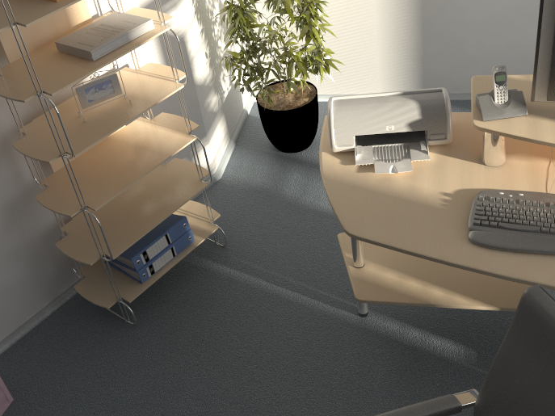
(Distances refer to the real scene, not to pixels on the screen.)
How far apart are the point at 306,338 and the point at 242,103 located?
184 centimetres

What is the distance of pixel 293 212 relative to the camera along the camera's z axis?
3.53 meters

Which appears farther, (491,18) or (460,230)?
(491,18)

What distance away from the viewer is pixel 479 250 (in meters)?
2.11

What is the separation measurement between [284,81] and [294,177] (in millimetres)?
572

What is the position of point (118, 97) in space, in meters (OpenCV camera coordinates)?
(-0.63, -0.44, 2.84)

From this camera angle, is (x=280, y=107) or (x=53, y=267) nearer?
(x=53, y=267)

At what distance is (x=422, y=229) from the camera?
2.22 metres

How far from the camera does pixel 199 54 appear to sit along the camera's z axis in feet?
11.6

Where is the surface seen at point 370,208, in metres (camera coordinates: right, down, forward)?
(0.30, 0.00, 2.33)

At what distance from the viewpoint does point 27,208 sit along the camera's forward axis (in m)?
2.97

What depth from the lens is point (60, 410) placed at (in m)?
2.79

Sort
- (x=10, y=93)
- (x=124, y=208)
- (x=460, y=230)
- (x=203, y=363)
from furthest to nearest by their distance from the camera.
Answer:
(x=124, y=208) > (x=203, y=363) > (x=10, y=93) > (x=460, y=230)

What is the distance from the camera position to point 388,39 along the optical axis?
400cm

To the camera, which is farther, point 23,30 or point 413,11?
point 413,11

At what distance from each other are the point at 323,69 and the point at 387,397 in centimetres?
178

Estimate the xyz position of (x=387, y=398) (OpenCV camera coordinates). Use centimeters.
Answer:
(40, 70, 262)

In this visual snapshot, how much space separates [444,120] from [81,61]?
51.1 inches

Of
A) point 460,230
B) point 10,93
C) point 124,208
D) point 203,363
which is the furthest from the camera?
point 124,208

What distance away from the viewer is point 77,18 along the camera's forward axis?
2781mm

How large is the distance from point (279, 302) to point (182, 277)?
1.60 feet

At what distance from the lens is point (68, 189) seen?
282 cm

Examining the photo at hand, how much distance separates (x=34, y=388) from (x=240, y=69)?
1.78 meters
